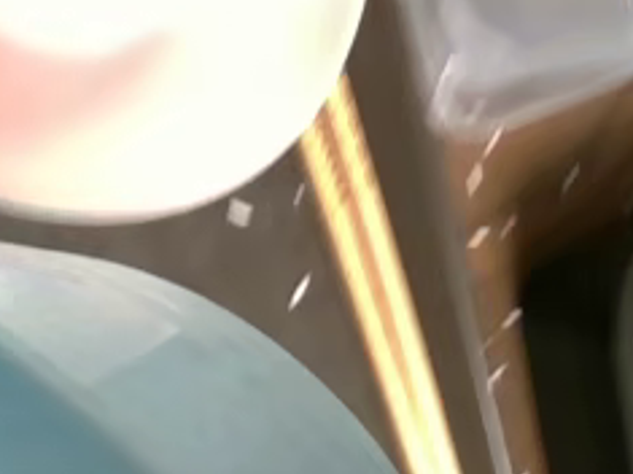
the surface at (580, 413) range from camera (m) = 0.280
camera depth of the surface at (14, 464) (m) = 0.118
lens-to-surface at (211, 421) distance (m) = 0.077
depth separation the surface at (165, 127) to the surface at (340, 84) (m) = 0.069
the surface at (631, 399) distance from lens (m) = 0.265
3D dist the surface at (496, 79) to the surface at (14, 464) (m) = 0.200
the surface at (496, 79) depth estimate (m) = 0.274
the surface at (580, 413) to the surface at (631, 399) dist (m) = 0.021
